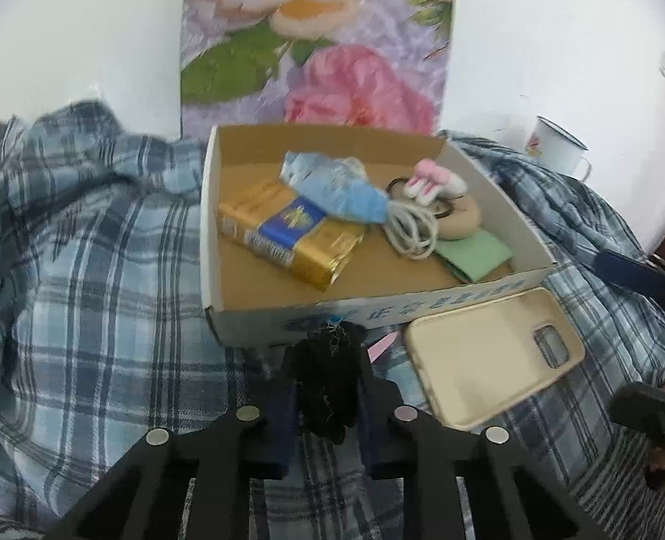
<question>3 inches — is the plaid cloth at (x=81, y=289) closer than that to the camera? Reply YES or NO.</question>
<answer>NO</answer>
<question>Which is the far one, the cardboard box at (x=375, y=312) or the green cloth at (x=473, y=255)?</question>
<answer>The farther one is the green cloth.</answer>
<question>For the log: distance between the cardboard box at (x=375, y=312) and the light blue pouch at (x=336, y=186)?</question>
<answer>I'd say 3.3 inches.</answer>
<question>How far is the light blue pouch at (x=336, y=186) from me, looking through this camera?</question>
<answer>The camera is 7.1 inches from the light blue pouch at (x=336, y=186).</answer>
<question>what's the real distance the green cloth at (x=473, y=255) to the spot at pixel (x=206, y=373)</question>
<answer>Just about 7.8 inches.</answer>
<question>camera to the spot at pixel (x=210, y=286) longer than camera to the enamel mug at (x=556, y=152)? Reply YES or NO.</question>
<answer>NO</answer>
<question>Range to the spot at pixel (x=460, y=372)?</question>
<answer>6.2 inches or so.</answer>
